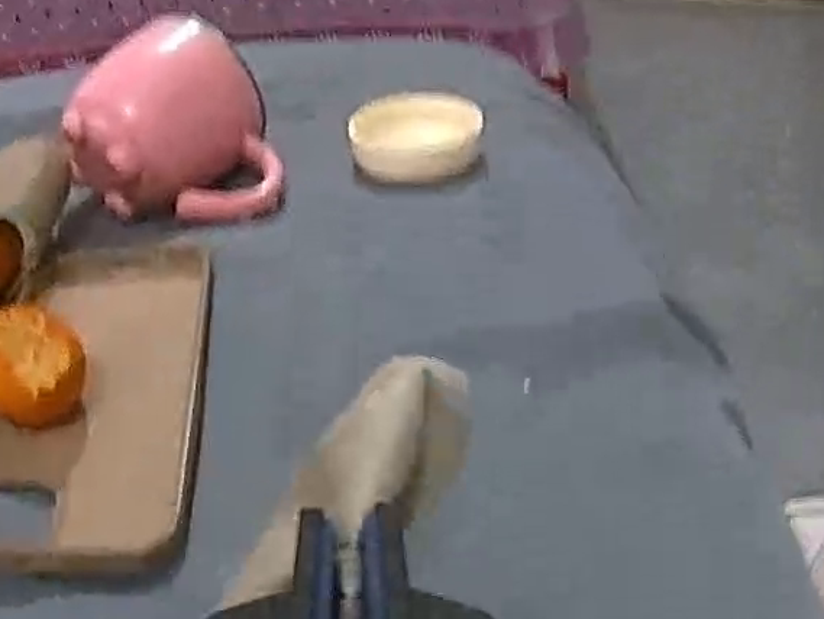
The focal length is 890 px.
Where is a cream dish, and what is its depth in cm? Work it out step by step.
Location: (416, 138)
Edge pixels: (350, 143), (484, 135)
Size in the image = sqrt((484 - 350)^2 + (143 - 135)^2) = 134 px
Actual size: about 6.1 cm
Distance = focal length * actual size / size in the image = 890 * 6.1 / 134 = 40.5 cm
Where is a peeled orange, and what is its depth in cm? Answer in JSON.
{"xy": [29, 366], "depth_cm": 26.2}
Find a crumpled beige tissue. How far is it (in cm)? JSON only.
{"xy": [391, 435], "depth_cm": 13.7}
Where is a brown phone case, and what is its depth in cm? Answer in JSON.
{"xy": [109, 421], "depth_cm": 27.4}
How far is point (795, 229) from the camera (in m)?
1.301
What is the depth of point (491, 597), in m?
0.214
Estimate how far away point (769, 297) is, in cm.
115.3
